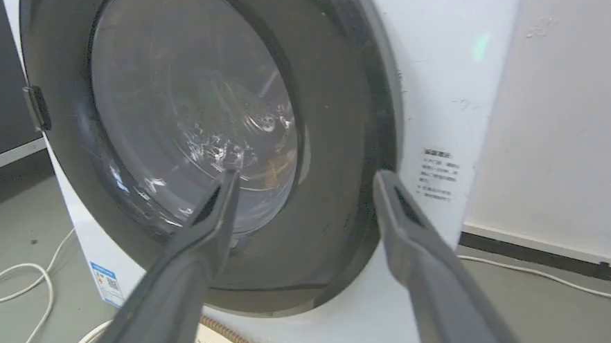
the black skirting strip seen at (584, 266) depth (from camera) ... 803 millimeters.
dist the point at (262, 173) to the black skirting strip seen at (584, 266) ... 847 millimeters.
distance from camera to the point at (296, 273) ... 356 millimeters.
